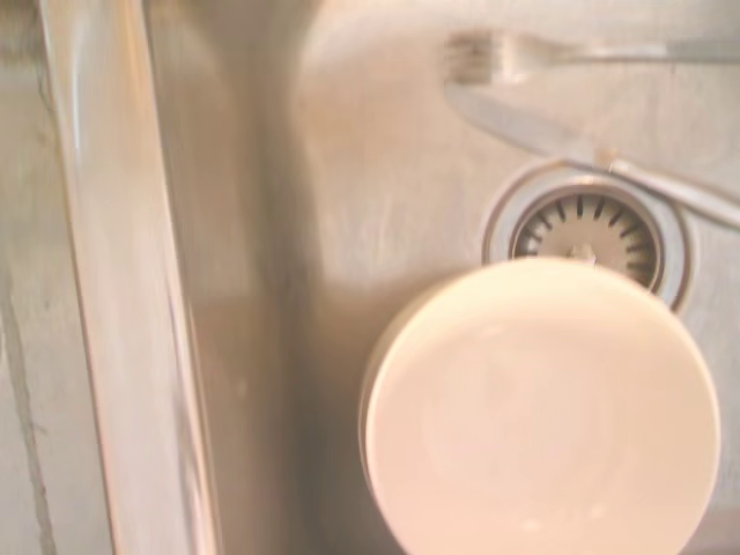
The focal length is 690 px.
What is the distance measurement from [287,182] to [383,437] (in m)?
0.16

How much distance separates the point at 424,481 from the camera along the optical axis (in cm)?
31.3

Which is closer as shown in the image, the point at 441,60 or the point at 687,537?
the point at 687,537

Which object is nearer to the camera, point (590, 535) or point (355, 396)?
point (590, 535)

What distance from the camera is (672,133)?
389 millimetres

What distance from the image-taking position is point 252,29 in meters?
0.38

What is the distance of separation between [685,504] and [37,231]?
34.8 centimetres

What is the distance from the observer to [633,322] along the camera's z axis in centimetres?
30.3

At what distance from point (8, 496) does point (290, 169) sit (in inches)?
9.35

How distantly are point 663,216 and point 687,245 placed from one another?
0.02 m

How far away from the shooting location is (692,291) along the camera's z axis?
15.52 inches

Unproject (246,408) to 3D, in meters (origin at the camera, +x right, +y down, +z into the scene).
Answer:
(-0.074, 0.071, 0.385)

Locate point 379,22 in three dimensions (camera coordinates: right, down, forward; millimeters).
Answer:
(0, -141, 379)

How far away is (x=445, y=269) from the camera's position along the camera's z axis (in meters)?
0.39

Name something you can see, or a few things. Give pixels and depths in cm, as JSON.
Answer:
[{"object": "fork", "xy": [520, 52], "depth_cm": 38.3}, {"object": "drain", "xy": [590, 226], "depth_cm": 39.1}]

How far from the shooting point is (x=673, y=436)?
0.31m

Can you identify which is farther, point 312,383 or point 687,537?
point 312,383

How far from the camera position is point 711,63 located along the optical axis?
38.8 cm
